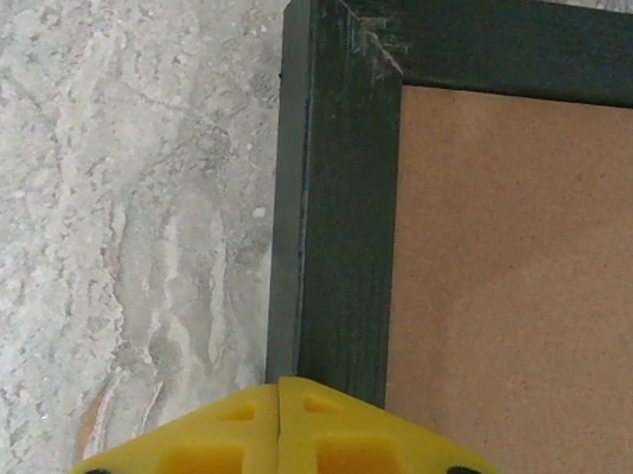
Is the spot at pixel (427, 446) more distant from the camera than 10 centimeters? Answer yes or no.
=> No
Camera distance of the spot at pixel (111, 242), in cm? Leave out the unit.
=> 11.3
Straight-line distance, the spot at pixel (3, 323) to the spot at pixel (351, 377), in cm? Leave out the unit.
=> 7.1
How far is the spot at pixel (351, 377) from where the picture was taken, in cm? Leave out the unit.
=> 10.3
